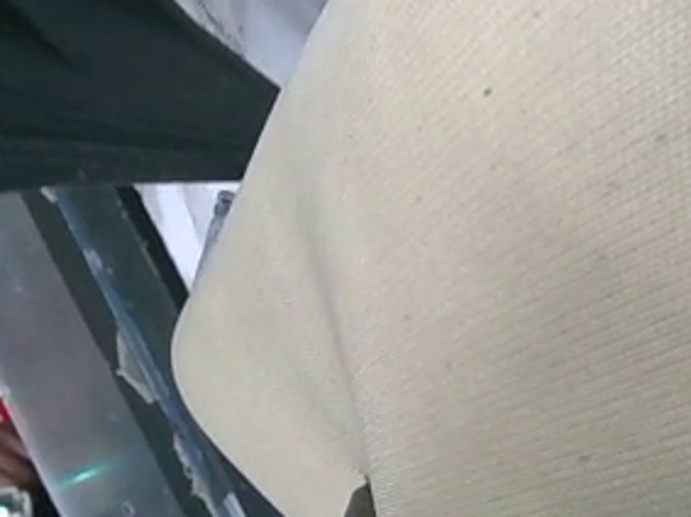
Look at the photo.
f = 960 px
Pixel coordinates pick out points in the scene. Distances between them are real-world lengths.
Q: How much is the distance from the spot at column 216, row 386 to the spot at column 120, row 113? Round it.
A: around 2 inches
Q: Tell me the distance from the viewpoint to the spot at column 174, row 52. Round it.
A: around 7 inches
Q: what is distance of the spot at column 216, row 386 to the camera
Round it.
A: around 7 inches
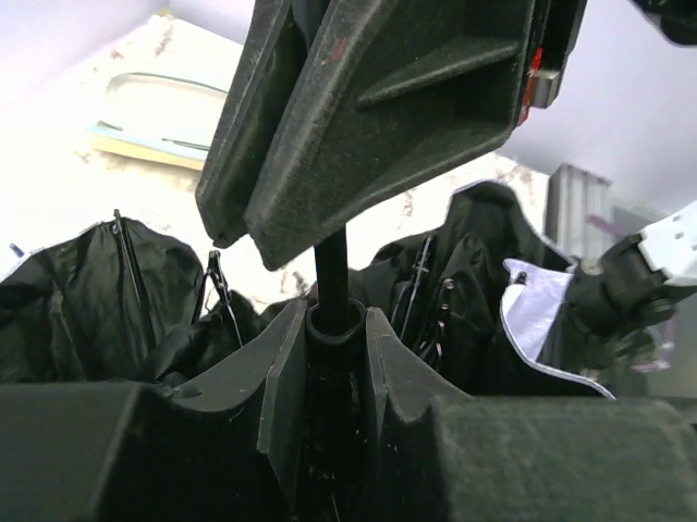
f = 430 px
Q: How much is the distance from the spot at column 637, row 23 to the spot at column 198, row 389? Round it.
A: around 28 inches
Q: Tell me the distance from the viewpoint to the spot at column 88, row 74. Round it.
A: around 24 inches
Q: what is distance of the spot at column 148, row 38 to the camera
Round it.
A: around 27 inches
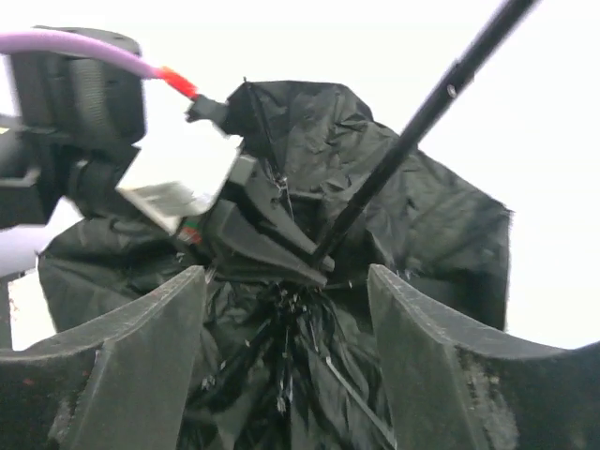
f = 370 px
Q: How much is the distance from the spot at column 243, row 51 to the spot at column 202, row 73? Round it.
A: around 4 inches
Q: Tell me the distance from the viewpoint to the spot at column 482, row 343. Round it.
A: around 3 inches
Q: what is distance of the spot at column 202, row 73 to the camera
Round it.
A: around 26 inches
